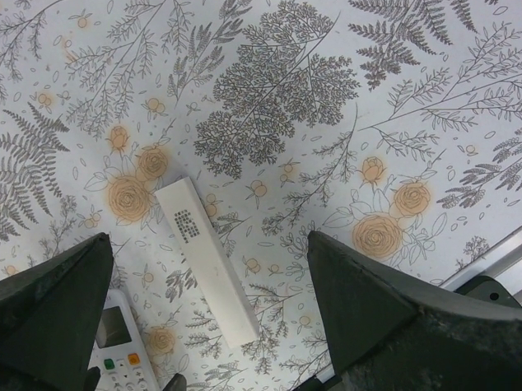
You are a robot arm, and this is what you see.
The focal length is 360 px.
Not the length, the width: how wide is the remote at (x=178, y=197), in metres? 0.032
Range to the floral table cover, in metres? 0.288
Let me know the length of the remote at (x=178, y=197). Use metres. 0.149
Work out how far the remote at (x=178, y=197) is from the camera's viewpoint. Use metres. 0.296
